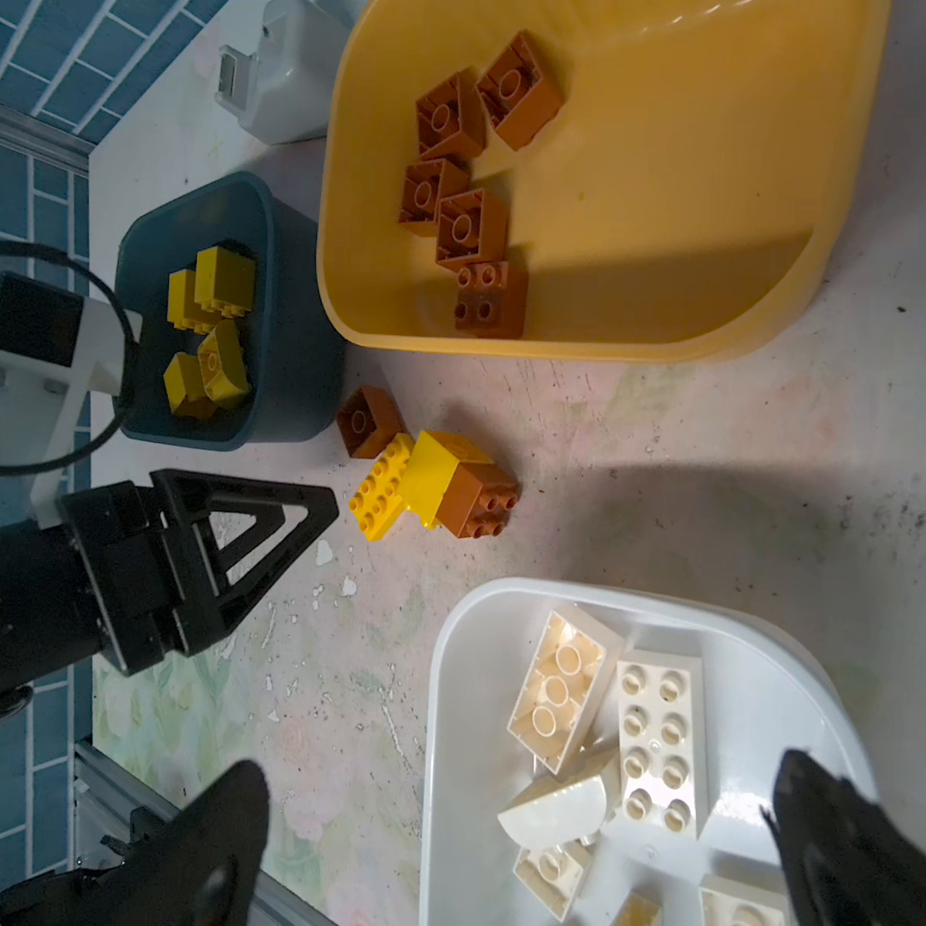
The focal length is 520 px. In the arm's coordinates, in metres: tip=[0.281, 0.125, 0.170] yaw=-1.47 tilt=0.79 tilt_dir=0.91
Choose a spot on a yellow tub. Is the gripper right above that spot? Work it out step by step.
Yellow tub: at (681, 190)
Spot straight below the gripper: (726, 624)
Error right in the picture: about -0.012 m
Error up in the picture: about 0.178 m
Picture right, in the arm's axes = (cos(yaw), sin(yaw)) = (cos(-1.47), sin(-1.47)) = (0.101, -0.995)
Picture up, in the arm's axes = (-sin(yaw), cos(yaw)) = (0.995, 0.101)
Move = error right * picture right + error up * picture up = -0.012 * (0.101, -0.995) + 0.178 * (0.995, 0.101) = (0.176, 0.030) m
Goal = tip + move = (0.281, 0.125) + (0.176, 0.030) = (0.457, 0.155) m
Length of the move = sqrt(0.176^2 + 0.030^2) = 0.179 m
Lined up (within 0.02 m)? 0.179 >= 0.02, so no
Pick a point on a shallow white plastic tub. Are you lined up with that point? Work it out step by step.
Shallow white plastic tub: at (774, 708)
Spot straight below the gripper: (726, 624)
Error right in the picture: about 0.018 m
Error up in the picture: about -0.029 m
Picture right, in the arm's axes = (cos(yaw), sin(yaw)) = (cos(-1.47), sin(-1.47)) = (0.101, -0.995)
Picture up, in the arm's axes = (-sin(yaw), cos(yaw)) = (0.995, 0.101)
Move = error right * picture right + error up * picture up = 0.018 * (0.101, -0.995) + (-0.029) * (0.995, 0.101) = (-0.027, -0.021) m
Goal = tip + move = (0.281, 0.125) + (-0.027, -0.021) = (0.254, 0.104) m
Length of the move = sqrt((-0.027)^2 + (-0.021)^2) = 0.034 m
Lined up (within 0.02 m)? 0.034 >= 0.02, so no
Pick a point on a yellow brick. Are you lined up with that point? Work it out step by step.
Yellow brick: at (224, 272)
Spot straight below the gripper: (726, 624)
Error right in the picture: about -0.366 m
Error up in the picture: about 0.224 m
Picture right, in the arm's axes = (cos(yaw), sin(yaw)) = (cos(-1.47), sin(-1.47)) = (0.101, -0.995)
Picture up, in the arm's axes = (-sin(yaw), cos(yaw)) = (0.995, 0.101)
Move = error right * picture right + error up * picture up = -0.366 * (0.101, -0.995) + 0.224 * (0.995, 0.101) = (0.186, 0.387) m
Goal = tip + move = (0.281, 0.125) + (0.186, 0.387) = (0.467, 0.512) m
Length of the move = sqrt(0.186^2 + 0.387^2) = 0.429 m
Lined up (within 0.02 m)? 0.429 >= 0.02, so no
